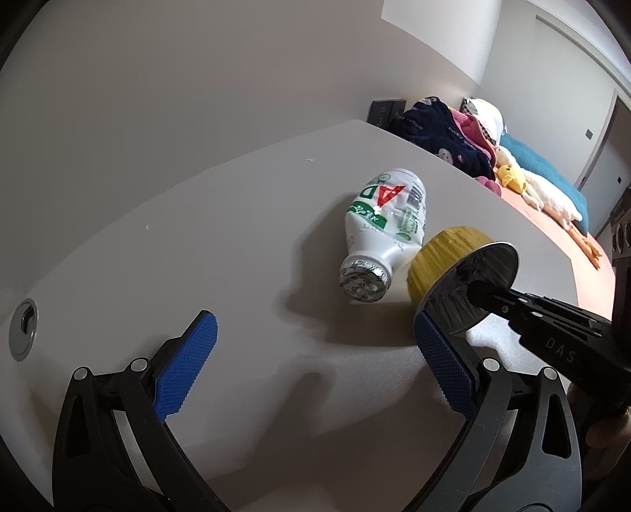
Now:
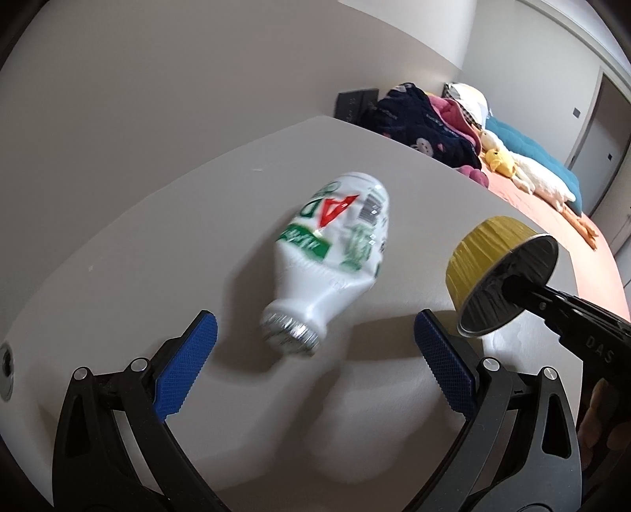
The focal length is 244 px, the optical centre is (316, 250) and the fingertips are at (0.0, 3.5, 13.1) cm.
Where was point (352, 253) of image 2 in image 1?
[404, 227]
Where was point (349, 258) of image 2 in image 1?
[401, 231]
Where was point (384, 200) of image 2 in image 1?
[423, 192]
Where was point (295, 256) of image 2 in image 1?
[365, 223]
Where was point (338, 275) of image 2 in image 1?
[397, 240]
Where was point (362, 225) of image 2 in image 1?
[409, 208]
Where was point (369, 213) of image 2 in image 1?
[414, 200]
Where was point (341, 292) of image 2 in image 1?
[403, 251]
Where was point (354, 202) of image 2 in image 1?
[402, 190]
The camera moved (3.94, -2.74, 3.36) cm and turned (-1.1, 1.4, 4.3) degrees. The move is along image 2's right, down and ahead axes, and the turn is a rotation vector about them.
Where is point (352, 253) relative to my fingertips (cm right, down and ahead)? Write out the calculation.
In image 1: (404, 227)
Lens distortion: too large to triangulate
Depth by eye ≈ 14.3 cm
Right of the camera = (x − centre x) × depth / focal length = (352 − 316) × 14.3 / 244 = 2.1 cm
Down from the camera = (y − centre y) × depth / focal length = (253 − 250) × 14.3 / 244 = 0.2 cm
Offset = (right, down, depth) − fingertips = (2.1, 0.2, 14.3) − (0.0, 3.5, 13.1) = (2.1, -3.3, 1.2) cm
Is that point where the fingertips would close? no
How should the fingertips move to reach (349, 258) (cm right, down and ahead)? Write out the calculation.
In image 1: (401, 231)
Lens distortion: too large to triangulate
Depth by eye ≈ 14.1 cm
Right of the camera = (x − centre x) × depth / focal length = (349 − 316) × 14.1 / 244 = 1.9 cm
Down from the camera = (y − centre y) × depth / focal length = (258 − 250) × 14.1 / 244 = 0.5 cm
Offset = (right, down, depth) − fingertips = (1.9, 0.5, 14.1) − (0.0, 3.5, 13.1) = (1.9, -3.0, 1.0) cm
Is that point where the fingertips would close? no
